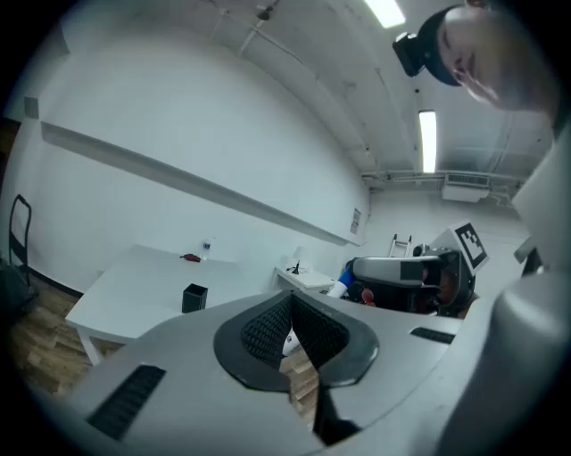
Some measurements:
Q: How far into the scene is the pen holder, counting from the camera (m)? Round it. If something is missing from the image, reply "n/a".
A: Around 0.4 meters.
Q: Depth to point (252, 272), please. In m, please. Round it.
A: Around 1.5 meters.
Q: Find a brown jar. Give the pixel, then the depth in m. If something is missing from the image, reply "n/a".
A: n/a
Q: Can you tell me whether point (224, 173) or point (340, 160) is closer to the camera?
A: Point (224, 173).
